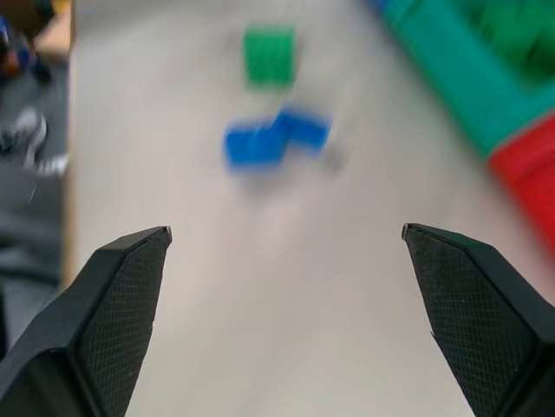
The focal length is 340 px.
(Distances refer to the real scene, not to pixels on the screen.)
| point (453, 259) → point (247, 243) length | 12.2 cm |
| relative depth point (247, 243) wrt point (453, 259) | 10.9 cm |
| camera depth of point (511, 135) | 16.5 cm |
| larger camera distance point (513, 370) or point (70, 178) | point (70, 178) |
| camera depth of point (244, 231) | 19.0 cm |
| point (499, 149) depth estimate | 16.9 cm |
| Distance (point (499, 149), point (511, 135)) | 0.8 cm |
| distance between point (70, 178) and point (513, 370) | 23.8 cm |
